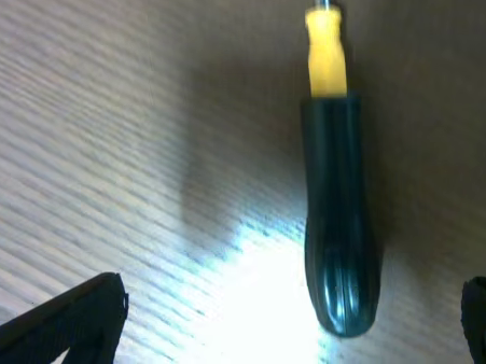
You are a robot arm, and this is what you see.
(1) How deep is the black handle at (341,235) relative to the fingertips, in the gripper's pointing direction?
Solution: approximately 1.4 cm
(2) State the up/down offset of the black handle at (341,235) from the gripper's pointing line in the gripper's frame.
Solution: up: 0.9 cm
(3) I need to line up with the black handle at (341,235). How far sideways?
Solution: right: 1.5 cm
